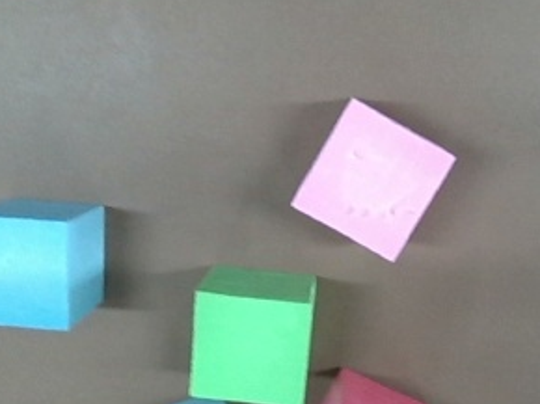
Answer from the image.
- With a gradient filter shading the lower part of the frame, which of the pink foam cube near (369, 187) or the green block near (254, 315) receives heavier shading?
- The green block.
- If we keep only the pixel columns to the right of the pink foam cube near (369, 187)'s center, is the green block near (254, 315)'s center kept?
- No.
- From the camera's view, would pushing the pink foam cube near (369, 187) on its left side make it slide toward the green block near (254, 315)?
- No.
